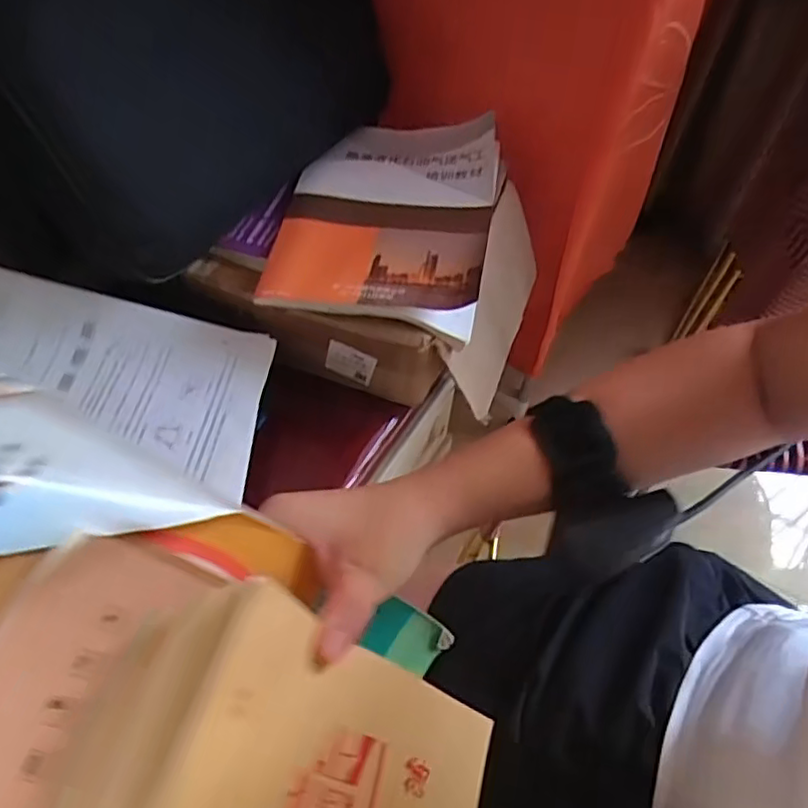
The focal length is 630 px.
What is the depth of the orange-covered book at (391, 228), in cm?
64.4
